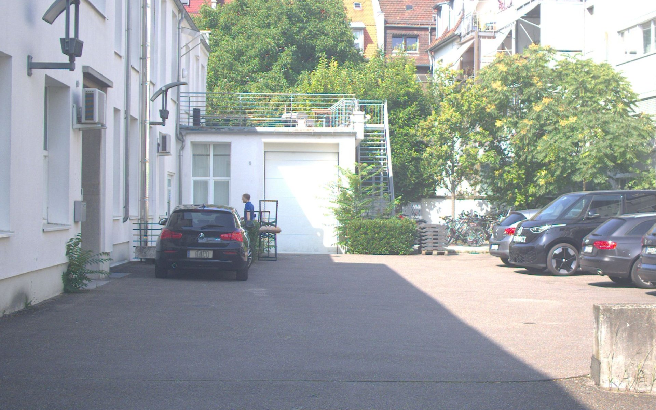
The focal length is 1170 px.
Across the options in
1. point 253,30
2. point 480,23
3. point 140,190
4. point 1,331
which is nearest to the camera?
point 1,331

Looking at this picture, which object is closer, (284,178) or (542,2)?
(284,178)

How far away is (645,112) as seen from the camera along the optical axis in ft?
147

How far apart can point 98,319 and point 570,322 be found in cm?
640

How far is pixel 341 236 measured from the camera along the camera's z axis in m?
38.6

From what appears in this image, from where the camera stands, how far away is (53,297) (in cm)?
1643

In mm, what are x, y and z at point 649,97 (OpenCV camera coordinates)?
(12286, -3883, 44415)

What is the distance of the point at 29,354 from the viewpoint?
34.9 ft

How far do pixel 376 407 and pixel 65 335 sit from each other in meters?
5.04

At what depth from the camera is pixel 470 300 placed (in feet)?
61.7

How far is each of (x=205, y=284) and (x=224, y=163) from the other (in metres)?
17.5

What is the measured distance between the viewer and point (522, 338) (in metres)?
13.4

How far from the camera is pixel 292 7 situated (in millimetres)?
67821

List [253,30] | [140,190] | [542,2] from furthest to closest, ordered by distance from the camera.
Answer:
[253,30], [542,2], [140,190]

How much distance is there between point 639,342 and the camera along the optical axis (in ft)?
29.2

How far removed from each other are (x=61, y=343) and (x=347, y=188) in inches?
1011

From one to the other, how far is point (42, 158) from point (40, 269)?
146 centimetres

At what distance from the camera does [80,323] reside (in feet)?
44.4

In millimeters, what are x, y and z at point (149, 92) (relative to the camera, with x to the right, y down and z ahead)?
(-4373, -2678, 29069)

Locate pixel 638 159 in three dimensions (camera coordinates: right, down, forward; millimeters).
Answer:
(10987, -1460, 41210)

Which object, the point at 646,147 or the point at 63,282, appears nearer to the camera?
the point at 63,282

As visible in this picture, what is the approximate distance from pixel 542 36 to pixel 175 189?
27.1 metres
